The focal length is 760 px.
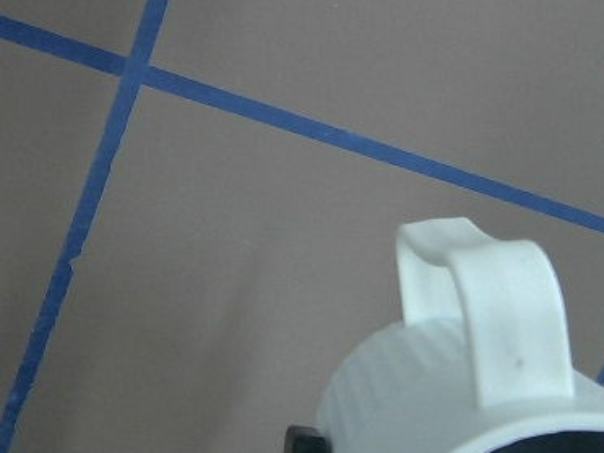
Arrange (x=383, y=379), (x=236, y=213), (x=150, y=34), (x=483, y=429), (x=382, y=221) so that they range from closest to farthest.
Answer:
(x=483, y=429) → (x=383, y=379) → (x=150, y=34) → (x=236, y=213) → (x=382, y=221)

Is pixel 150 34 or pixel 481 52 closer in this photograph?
pixel 150 34

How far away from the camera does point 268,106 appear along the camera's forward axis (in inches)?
15.24

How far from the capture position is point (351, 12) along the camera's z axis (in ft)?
1.256

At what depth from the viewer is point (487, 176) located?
45.3cm

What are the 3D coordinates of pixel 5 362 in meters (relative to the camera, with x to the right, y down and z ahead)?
(-0.152, 0.070, 0.390)

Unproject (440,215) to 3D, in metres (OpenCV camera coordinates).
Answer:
(0.083, -0.007, 0.452)

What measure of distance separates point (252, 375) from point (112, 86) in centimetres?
19.0

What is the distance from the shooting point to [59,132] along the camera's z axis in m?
0.355

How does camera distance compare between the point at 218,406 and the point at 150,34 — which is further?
the point at 218,406

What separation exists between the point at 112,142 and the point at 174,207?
0.048 meters

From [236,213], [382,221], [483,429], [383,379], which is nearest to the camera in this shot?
[483,429]

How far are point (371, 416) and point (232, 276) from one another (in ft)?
0.854

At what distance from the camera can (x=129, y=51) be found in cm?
35.1

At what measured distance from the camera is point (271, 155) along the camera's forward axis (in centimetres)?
39.8

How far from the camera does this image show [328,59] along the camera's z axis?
0.389m

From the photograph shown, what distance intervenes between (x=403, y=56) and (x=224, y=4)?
0.339 feet

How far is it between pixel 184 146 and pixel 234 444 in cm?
19.0

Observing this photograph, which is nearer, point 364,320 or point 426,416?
point 426,416

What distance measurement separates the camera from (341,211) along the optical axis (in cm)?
42.7

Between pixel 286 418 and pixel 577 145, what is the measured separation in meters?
0.245

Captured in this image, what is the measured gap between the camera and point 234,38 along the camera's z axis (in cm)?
36.7

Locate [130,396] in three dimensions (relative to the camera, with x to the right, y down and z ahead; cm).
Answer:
(-9.5, 9.4, 42.4)
